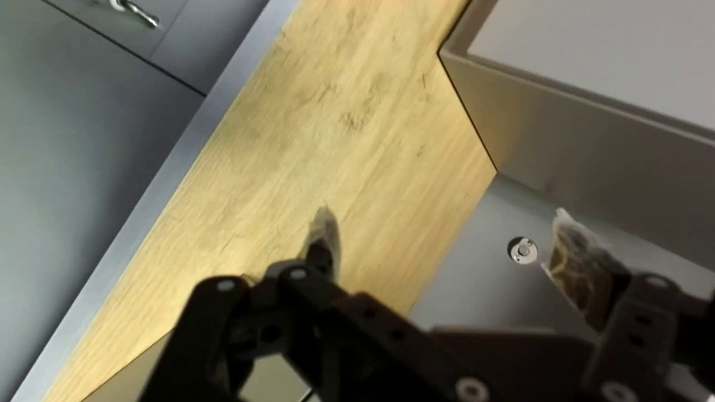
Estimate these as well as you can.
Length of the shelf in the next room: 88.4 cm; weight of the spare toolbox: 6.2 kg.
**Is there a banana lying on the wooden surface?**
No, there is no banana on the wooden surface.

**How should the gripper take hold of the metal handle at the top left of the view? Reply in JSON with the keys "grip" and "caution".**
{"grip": "Close the fingers around the handle and keep a steady hold before pulling", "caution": "Pull gently and avoid scraping the grey panel behind it"}

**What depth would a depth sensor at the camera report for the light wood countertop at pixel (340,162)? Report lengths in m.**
0.374 m

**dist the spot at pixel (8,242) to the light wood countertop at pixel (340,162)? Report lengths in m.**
0.273 m

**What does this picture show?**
A black robotic gripper is held over a light wood surface, with grey cabinet panels on one side and a grey box-like object on the other.

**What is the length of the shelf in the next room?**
88.4 cm

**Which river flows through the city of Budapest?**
The Danube

